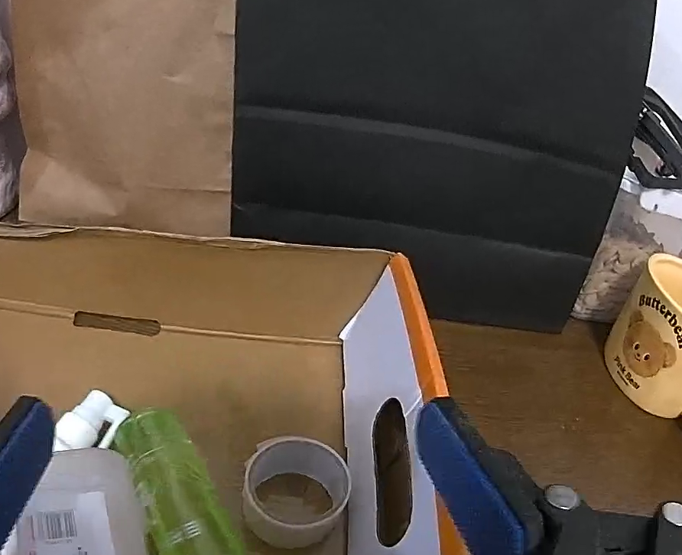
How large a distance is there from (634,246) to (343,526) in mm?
282

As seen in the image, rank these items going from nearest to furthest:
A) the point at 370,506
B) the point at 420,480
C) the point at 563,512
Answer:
the point at 563,512, the point at 420,480, the point at 370,506

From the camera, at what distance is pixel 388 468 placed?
0.596 ft

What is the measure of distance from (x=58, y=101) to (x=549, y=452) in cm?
41.9

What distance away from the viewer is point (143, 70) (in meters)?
0.280

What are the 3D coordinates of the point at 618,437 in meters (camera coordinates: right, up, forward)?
(0.185, -0.100, 0.253)

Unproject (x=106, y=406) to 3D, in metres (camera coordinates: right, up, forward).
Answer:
(-0.110, -0.063, 0.199)

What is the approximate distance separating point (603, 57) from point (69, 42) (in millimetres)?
363

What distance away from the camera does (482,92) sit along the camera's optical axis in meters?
0.246

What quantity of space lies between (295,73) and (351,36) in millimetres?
38

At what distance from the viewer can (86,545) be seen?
0.103 metres

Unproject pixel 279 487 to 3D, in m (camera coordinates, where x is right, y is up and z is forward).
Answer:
(-0.025, -0.097, 0.201)

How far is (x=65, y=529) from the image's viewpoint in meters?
0.104

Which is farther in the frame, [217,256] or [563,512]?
[217,256]

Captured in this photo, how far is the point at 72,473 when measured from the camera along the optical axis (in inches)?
4.72

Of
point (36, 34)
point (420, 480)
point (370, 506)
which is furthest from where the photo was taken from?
point (36, 34)

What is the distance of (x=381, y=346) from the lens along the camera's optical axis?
0.230 meters

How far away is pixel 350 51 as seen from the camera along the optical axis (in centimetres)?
23.8

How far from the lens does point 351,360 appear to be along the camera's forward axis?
10.11 inches

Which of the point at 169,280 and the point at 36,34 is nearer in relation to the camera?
the point at 169,280

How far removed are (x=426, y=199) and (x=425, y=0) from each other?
11.8 centimetres

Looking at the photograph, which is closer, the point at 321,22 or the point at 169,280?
the point at 321,22

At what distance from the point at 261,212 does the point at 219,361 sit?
97mm
